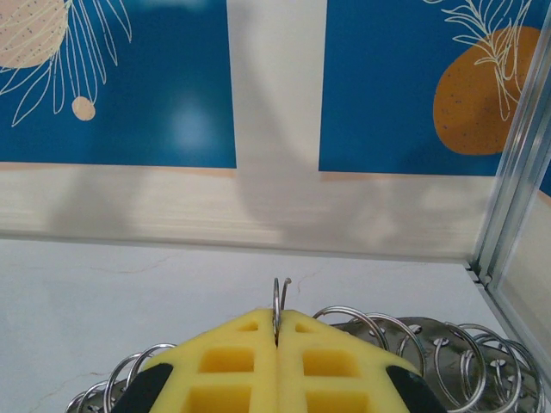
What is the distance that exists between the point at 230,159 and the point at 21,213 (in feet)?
1.315

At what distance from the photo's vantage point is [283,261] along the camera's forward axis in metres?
0.516

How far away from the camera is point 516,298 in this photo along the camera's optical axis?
459 mm

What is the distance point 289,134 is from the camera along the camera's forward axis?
48.3cm

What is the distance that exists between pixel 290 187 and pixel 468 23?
0.306 meters

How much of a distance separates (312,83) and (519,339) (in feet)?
1.325

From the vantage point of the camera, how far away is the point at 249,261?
0.517 metres

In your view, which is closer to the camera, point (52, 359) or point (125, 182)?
point (52, 359)

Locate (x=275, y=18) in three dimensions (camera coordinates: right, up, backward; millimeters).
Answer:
(3, 235, -419)

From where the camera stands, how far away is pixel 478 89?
435 millimetres

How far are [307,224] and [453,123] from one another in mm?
252

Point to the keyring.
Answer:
(276, 297)

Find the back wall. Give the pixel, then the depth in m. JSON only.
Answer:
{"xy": [275, 206], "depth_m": 0.536}

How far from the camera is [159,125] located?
0.496 metres

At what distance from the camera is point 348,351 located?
0.230ft

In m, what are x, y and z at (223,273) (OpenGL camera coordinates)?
(-0.074, -0.097, -0.494)

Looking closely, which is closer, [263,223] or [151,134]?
[151,134]

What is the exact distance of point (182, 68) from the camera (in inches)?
17.96

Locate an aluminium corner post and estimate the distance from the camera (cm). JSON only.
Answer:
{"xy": [508, 189], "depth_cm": 47.2}

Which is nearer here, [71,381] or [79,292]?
[71,381]
